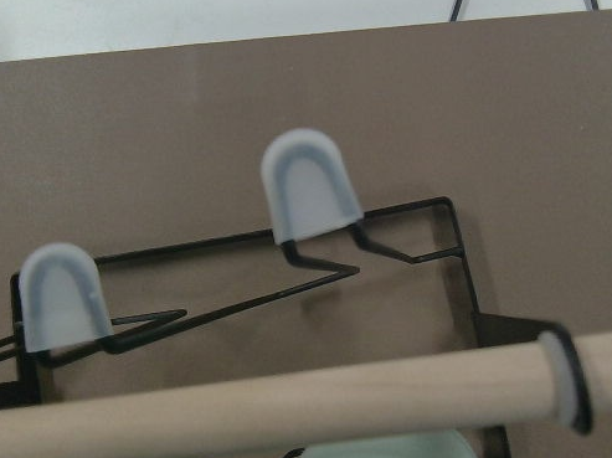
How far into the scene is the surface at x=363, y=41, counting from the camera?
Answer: 0.302 m
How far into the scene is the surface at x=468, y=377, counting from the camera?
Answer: 0.099 m
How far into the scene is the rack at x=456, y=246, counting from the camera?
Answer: 0.280 m
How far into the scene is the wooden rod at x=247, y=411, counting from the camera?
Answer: 0.106 m
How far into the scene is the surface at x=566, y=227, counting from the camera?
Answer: 0.272 m
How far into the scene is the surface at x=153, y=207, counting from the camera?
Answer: 0.310 m
